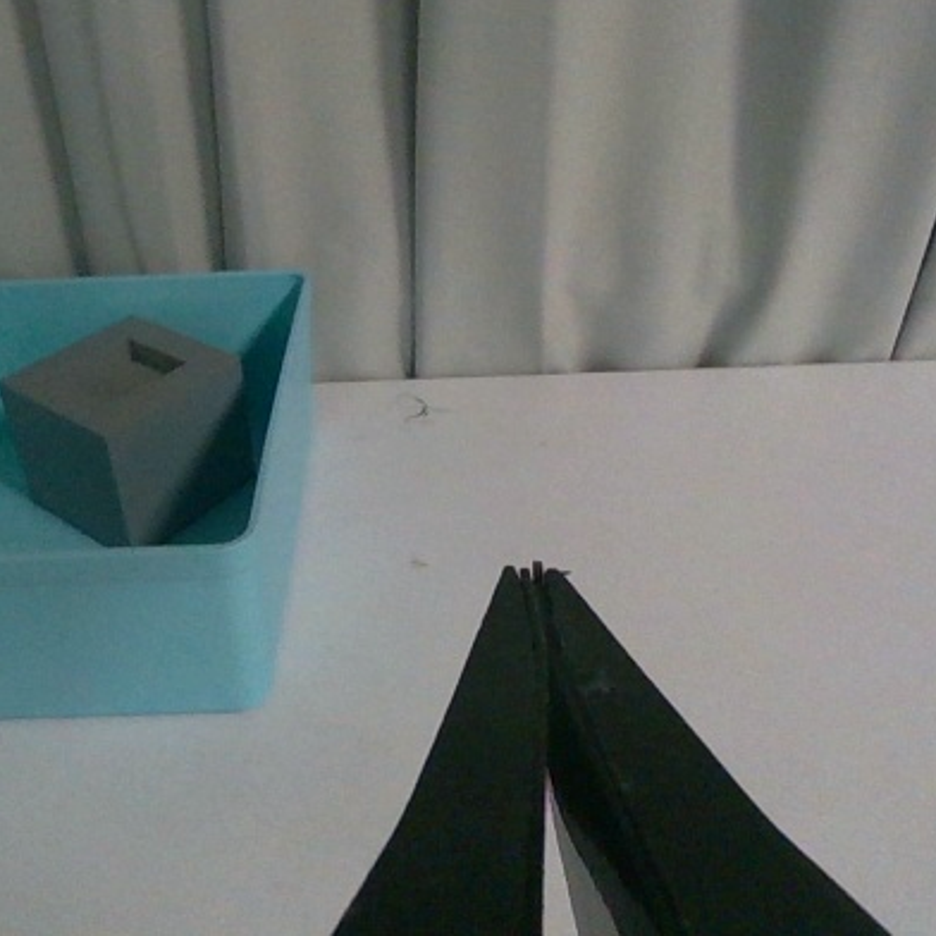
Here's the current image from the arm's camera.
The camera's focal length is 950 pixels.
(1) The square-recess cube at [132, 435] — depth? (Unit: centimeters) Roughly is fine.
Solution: 46 centimeters
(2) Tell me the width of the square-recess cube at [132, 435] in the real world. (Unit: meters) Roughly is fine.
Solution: 0.13 meters
